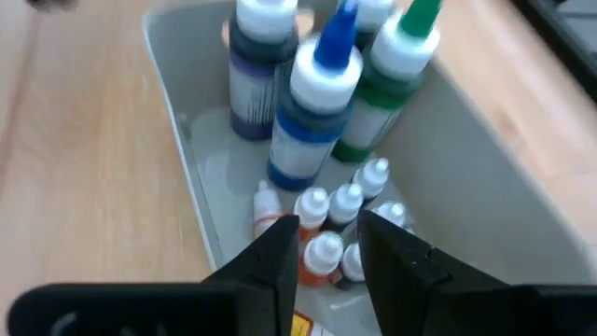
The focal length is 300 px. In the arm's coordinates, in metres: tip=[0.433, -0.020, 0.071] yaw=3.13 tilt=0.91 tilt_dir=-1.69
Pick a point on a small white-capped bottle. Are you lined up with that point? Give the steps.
Small white-capped bottle: pixel (324, 248)
Where the gripper would land if it went straight down: (311, 249)
Error right in the image ≈ 0.006 m
Error up in the image ≈ 0.001 m
Image right, in the arm's axes = (cos(yaw), sin(yaw)) = (cos(3.13), sin(3.13)) = (-1.000, 0.012)
Image up, in the arm's axes = (-sin(yaw), cos(yaw)) = (-0.012, -1.000)
Move = error right · image right + error up · image up = 0.006 · (-1.000, 0.012) + 0.001 · (-0.012, -1.000) = (-0.006, -0.001) m
Goal = tip + move = (0.433, -0.020) + (-0.006, -0.001) = (0.427, -0.021) m
Distance to move = √((-0.006)² + (-0.001)²) = 0.006 m
Lined up (within 0.02 m)? 0.006 < 0.02, so yes
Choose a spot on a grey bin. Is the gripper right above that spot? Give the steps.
Grey bin: pixel (483, 216)
Where the gripper would land if it went straight down: (311, 249)
Error right in the image ≈ 0.086 m
Error up in the image ≈ 0.018 m
Image right, in the arm's axes = (cos(yaw), sin(yaw)) = (cos(3.13), sin(3.13)) = (-1.000, 0.012)
Image up, in the arm's axes = (-sin(yaw), cos(yaw)) = (-0.012, -1.000)
Move = error right · image right + error up · image up = 0.086 · (-1.000, 0.012) + 0.018 · (-0.012, -1.000) = (-0.086, -0.017) m
Goal = tip + move = (0.433, -0.020) + (-0.086, -0.017) = (0.347, -0.037) m
Distance to move = √((-0.086)² + (-0.017)²) = 0.088 m
Lined up (within 0.02 m)? 0.088 ≥ 0.02, so no
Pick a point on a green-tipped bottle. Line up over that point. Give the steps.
Green-tipped bottle: pixel (398, 55)
Where the gripper would land if it went straight down: (311, 249)
Error right in the image ≈ 0.032 m
Error up in the image ≈ 0.074 m
Image right, in the arm's axes = (cos(yaw), sin(yaw)) = (cos(3.13), sin(3.13)) = (-1.000, 0.012)
Image up, in the arm's axes = (-sin(yaw), cos(yaw)) = (-0.012, -1.000)
Move = error right · image right + error up · image up = 0.032 · (-1.000, 0.012) + 0.074 · (-0.012, -1.000) = (-0.033, -0.074) m
Goal = tip + move = (0.433, -0.020) + (-0.033, -0.074) = (0.400, -0.094) m
Distance to move = √((-0.033)² + (-0.074)²) = 0.081 m
Lined up before the move (within 0.02 m)? 0.081 ≥ 0.02, so no
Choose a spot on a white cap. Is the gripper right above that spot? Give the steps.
White cap: pixel (322, 88)
Where the gripper would land if it went straight down: (311, 249)
Error right in the image ≈ -0.004 m
Error up in the image ≈ 0.050 m
Image right, in the arm's axes = (cos(yaw), sin(yaw)) = (cos(3.13), sin(3.13)) = (-1.000, 0.012)
Image up, in the arm's axes = (-sin(yaw), cos(yaw)) = (-0.012, -1.000)
Move = error right · image right + error up · image up = -0.004 · (-1.000, 0.012) + 0.050 · (-0.012, -1.000) = (0.003, -0.050) m
Goal = tip + move = (0.433, -0.020) + (0.003, -0.050) = (0.436, -0.070) m
Distance to move = √(0.003² + (-0.050)²) = 0.050 m
Lined up (within 0.02 m)? 0.050 ≥ 0.02, so no
